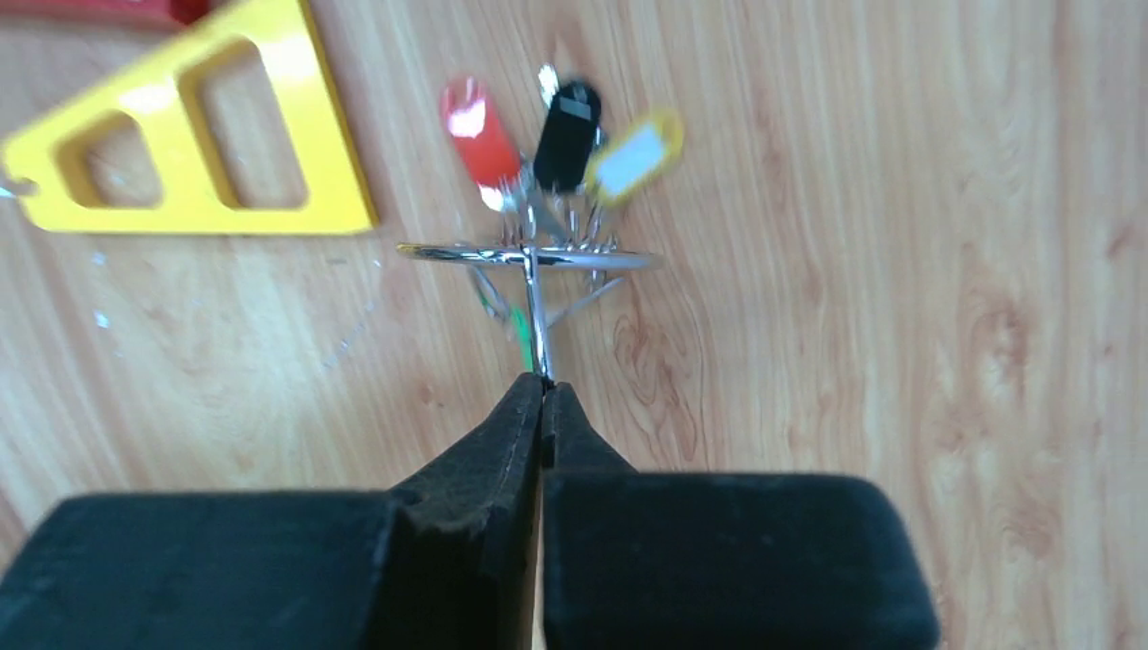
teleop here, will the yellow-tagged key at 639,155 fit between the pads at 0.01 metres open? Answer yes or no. No.
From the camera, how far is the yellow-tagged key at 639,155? 0.257 metres.
